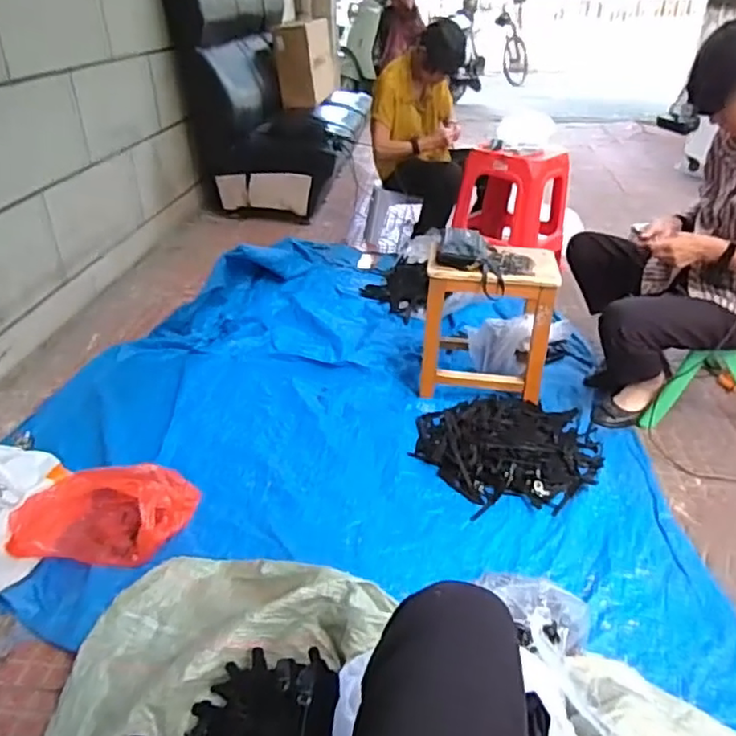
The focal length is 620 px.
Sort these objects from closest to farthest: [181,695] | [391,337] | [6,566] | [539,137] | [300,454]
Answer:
[181,695] → [6,566] → [300,454] → [391,337] → [539,137]

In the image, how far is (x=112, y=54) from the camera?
2.01m

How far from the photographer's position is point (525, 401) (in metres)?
1.62

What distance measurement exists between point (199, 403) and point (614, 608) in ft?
3.50

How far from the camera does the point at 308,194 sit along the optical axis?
271.4 cm

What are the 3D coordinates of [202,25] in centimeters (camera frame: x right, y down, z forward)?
(-62.0, -128.6, 232.9)

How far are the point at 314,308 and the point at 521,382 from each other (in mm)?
760

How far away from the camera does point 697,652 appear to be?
102.2 cm

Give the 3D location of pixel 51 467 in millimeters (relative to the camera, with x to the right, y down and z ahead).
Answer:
(-659, 207, 1293)

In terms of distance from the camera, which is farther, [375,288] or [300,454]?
[375,288]

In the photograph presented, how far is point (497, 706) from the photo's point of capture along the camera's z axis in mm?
521

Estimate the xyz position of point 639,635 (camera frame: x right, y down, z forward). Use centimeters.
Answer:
(46.2, 45.4, 105.4)

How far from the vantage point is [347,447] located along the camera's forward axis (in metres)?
1.47

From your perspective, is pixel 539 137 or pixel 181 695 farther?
pixel 539 137

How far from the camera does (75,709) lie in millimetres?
906

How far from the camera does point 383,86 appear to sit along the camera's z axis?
7.438ft

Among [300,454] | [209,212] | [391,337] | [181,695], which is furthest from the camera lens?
[209,212]

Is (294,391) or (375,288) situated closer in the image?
(294,391)

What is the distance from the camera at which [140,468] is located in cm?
122.2

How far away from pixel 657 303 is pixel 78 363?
149.6 cm

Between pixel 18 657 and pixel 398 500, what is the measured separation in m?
0.74

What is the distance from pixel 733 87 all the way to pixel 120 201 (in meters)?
1.83

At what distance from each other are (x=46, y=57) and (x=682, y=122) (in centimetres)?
165.6
